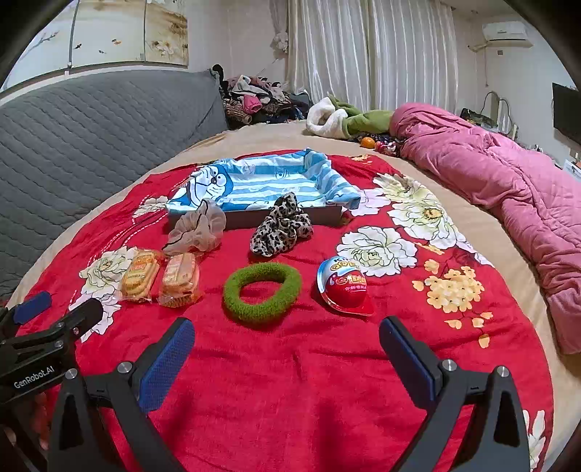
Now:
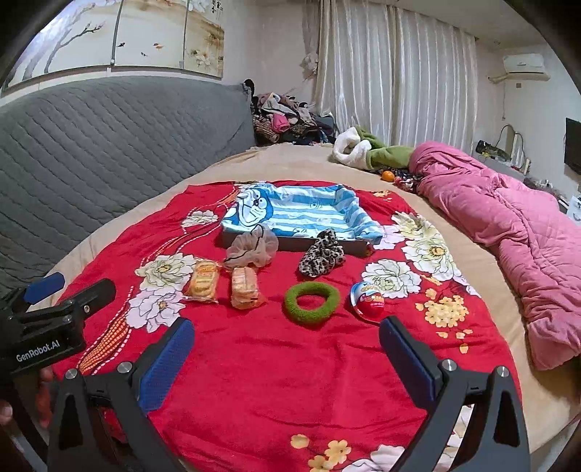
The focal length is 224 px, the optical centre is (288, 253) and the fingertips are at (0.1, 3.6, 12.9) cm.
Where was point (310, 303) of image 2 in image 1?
[259, 293]
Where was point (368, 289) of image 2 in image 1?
[340, 266]
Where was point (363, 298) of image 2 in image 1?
[333, 281]
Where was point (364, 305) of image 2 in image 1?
[335, 290]
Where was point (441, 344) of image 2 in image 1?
[452, 338]
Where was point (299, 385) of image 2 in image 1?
[236, 415]
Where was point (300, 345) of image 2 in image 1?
[240, 356]
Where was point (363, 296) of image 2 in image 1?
[334, 277]
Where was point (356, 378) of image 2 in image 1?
[324, 401]
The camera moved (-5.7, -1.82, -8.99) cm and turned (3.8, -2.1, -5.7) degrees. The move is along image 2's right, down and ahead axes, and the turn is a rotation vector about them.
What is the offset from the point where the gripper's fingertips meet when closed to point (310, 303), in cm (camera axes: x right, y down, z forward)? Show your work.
In image 1: (259, 293)
Lens distortion: small
Corrected for the turn = (259, 293) rotated by (-3.8, 2.1, 5.7) degrees = (262, 306)
Parallax in x = 262 - 310 = -48 px
Pixels from centre = 262 - 288 = -26 px
Depth = (focal length * move right - pixels from centre * move ahead) / parallax = (224 * (-5.7) - (-26) * (-8.99)) / (-48) = (-1276.8 - 233.74) / (-48) = -1510.54 / (-48) = 31.5 cm
Right of the camera = (x - centre x) * depth / focal length = (310 - 288) * 31.5 / 224 = 3.1 cm
Down from the camera = (y - centre y) * depth / focal length = (303 - 253) * 31.5 / 224 = 7.0 cm
From the fingertips = (right, down, depth) - fingertips = (3.1, 7.0, 31.5) - (0.1, 3.6, 12.9) = (3.0, 3.4, 18.6) cm
Between the fingers? no
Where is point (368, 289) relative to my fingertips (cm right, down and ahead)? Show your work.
In image 1: (340, 266)
Lens distortion: too large to triangulate
Depth by eye: about 29.9 cm
Right of the camera: about 11.3 cm
Down from the camera: about 5.0 cm
From the fingertips = (right, down, depth) - fingertips = (11.3, 5.0, 29.9) - (0.1, 3.6, 12.9) = (11.2, 1.4, 17.0) cm
Between the fingers? no
